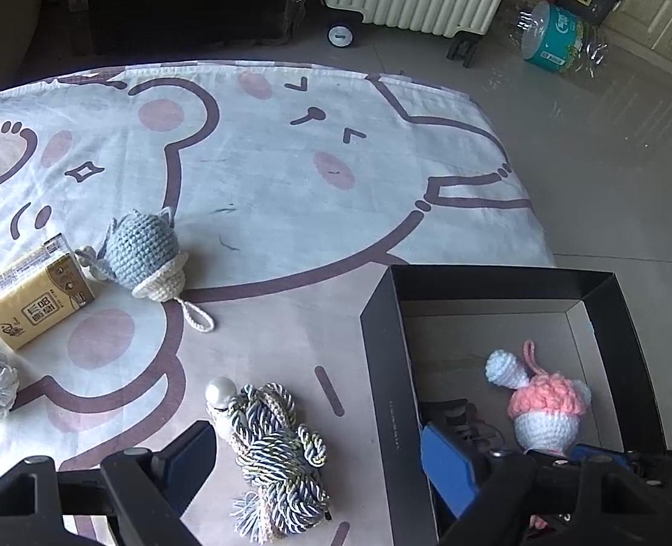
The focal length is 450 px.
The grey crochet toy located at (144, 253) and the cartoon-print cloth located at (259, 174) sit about 14 centimeters from each other.
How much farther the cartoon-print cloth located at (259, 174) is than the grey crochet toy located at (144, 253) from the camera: 11 centimeters.
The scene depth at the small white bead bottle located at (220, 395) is 25 centimeters.
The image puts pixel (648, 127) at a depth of 102 centimeters.
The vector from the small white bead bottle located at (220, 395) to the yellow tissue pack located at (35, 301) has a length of 14 centimeters.
